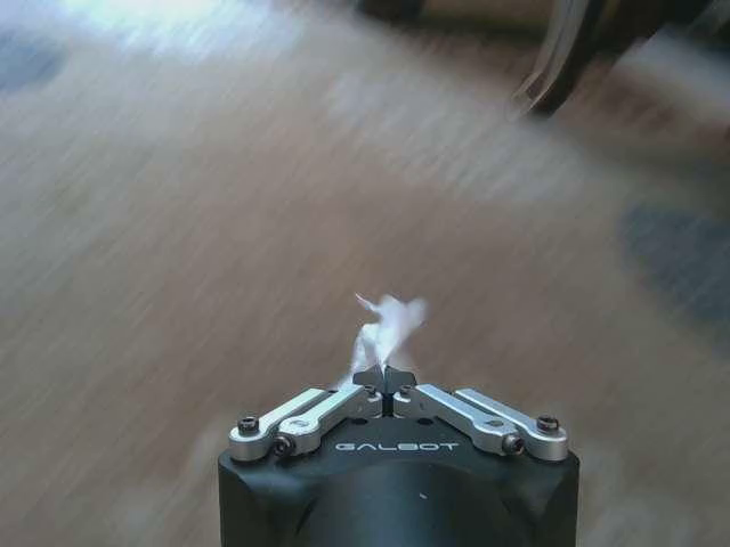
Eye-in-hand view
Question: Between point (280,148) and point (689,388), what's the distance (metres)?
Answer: 0.54 m

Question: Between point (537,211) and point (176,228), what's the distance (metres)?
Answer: 0.49 m

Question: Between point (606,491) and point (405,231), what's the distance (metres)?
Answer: 0.32 m

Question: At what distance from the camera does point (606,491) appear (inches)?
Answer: 13 in

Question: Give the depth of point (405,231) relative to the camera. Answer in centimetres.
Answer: 53 cm

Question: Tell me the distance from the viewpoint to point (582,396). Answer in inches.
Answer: 16 in

